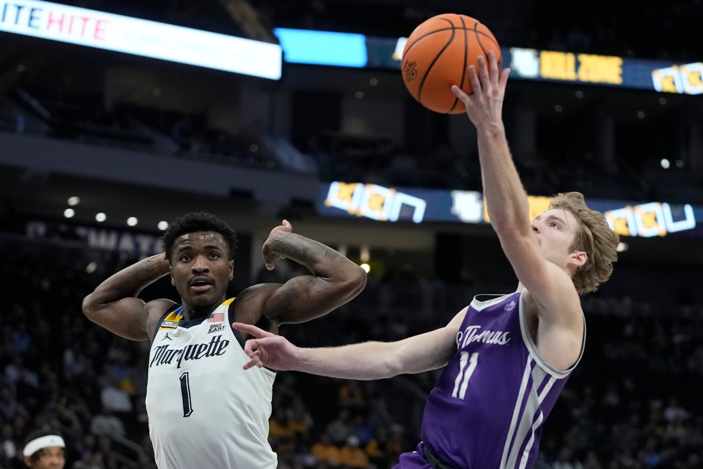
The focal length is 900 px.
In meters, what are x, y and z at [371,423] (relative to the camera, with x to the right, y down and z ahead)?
(0.43, 3.91, 18.64)

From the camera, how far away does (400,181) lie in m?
25.5

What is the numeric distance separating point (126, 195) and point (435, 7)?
44.7ft

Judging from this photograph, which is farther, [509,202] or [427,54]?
[427,54]

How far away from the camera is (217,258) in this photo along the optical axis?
4602 mm

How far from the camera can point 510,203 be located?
325cm

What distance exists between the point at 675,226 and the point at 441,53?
24.5m

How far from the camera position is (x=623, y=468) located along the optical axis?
63.5 feet

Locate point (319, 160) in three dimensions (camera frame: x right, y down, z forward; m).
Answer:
(-0.88, -2.03, 24.80)

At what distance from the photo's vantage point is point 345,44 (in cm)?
2689

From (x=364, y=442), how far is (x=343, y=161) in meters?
10.0

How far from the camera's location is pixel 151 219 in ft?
85.6

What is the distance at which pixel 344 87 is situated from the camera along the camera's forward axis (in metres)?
29.8

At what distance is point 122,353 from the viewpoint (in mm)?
17484

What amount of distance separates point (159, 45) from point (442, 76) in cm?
1974

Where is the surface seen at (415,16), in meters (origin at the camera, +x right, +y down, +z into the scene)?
(2.13, -7.29, 30.00)

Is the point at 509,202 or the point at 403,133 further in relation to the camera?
the point at 403,133

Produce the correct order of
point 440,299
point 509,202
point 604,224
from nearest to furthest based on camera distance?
point 509,202, point 604,224, point 440,299

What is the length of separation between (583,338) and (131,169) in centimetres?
1862

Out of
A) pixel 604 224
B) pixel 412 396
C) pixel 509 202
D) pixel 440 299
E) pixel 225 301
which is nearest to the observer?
pixel 509 202

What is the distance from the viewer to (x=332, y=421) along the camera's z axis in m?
18.6

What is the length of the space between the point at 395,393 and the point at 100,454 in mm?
8882

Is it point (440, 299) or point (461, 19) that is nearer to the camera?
point (461, 19)
